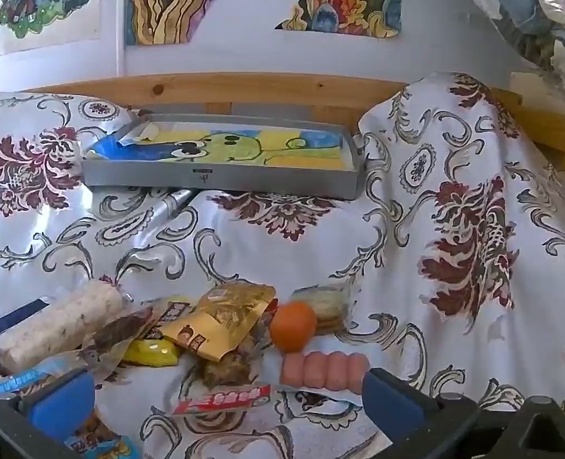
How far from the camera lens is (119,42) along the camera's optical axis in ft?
2.32

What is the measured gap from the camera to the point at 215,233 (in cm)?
42.7

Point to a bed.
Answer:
(471, 388)

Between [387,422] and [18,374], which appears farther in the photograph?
[18,374]

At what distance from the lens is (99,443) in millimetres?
203

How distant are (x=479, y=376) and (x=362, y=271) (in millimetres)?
181

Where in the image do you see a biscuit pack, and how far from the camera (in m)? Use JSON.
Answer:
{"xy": [325, 304], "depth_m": 0.323}

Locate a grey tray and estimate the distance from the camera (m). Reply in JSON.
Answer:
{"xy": [223, 178], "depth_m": 0.481}

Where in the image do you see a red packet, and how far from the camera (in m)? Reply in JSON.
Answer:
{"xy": [223, 399], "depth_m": 0.237}

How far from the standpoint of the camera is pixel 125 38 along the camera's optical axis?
2.314 feet

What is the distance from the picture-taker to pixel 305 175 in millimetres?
473

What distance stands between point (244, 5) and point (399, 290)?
60.6 cm

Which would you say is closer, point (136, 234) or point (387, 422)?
point (387, 422)

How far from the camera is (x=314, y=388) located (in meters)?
0.26

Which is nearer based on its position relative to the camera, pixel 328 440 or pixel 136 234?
pixel 328 440

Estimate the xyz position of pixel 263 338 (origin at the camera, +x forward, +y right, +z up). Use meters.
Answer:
(0.302, -0.014, -0.081)

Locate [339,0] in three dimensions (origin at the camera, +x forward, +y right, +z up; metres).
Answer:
(0.693, 0.119, 0.434)

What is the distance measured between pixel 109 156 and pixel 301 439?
467mm

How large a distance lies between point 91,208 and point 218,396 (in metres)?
0.35

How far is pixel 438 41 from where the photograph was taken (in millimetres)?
717

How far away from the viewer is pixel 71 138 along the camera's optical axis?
53.5 centimetres

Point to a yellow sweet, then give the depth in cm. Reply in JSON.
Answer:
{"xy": [151, 353], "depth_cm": 27.0}
